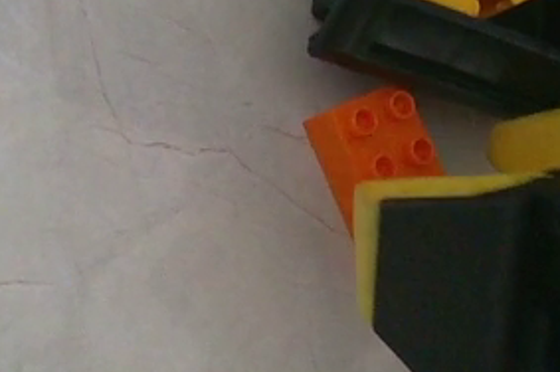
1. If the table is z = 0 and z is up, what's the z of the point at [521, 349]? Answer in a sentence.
Its height is 0.092 metres.
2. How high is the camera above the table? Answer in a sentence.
It's 0.229 metres up.
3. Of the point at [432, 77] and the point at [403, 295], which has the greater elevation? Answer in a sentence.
It's the point at [403, 295].
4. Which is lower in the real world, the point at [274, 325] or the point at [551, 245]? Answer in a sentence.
It's the point at [274, 325].
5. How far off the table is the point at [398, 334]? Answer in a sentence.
Its height is 0.063 metres.
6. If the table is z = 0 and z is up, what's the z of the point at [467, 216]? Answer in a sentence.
Its height is 0.095 metres.
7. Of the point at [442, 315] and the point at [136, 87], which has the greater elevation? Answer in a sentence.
It's the point at [442, 315].
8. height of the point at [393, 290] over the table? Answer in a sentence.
It's 0.066 metres up.
